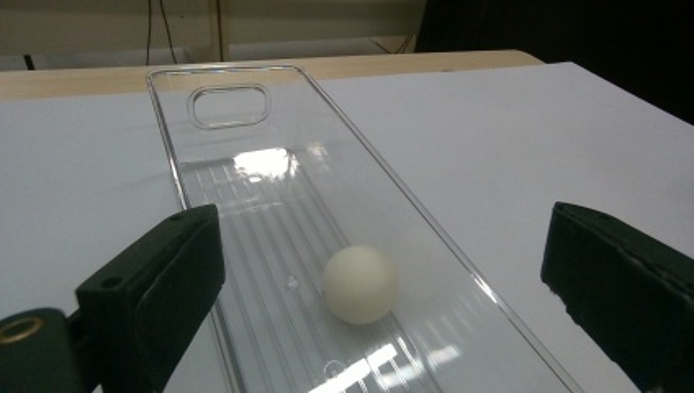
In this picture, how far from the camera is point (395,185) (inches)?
That's 7.1 in.
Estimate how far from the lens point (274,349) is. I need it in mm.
182 mm, roughly.
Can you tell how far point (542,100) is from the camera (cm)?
I'd estimate 47.2 cm.
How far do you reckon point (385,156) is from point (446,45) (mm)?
I get 1266 mm.
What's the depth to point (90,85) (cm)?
About 35.7 cm.
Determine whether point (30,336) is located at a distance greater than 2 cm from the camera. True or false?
true
